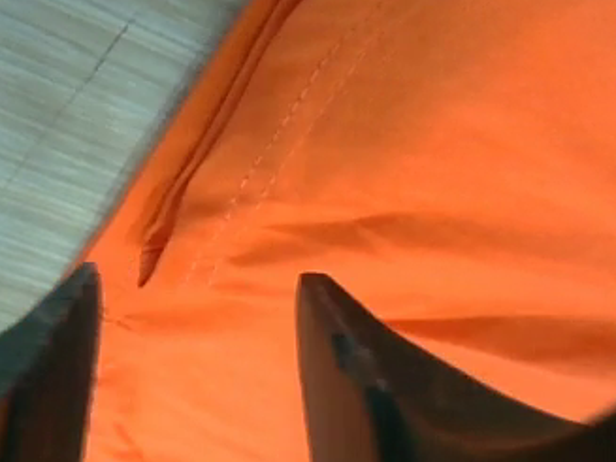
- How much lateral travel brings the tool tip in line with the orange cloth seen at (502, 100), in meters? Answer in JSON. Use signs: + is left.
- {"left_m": -0.061}
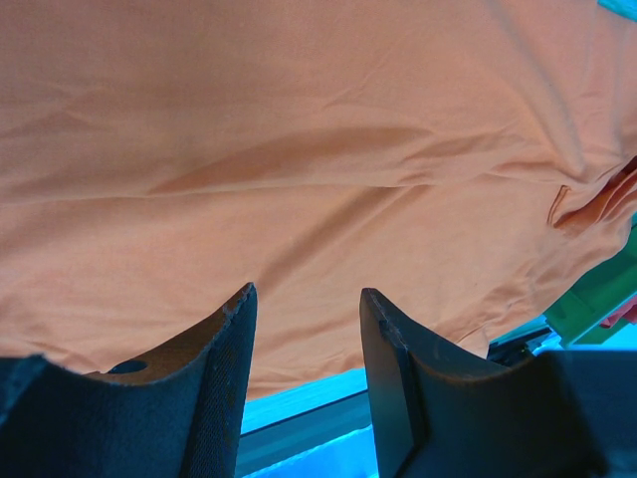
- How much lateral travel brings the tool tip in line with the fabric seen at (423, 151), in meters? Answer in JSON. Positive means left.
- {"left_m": -0.062}
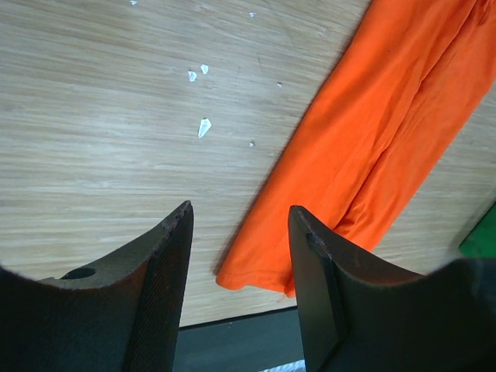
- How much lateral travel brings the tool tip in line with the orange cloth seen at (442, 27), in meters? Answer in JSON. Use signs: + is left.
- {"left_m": -0.184}
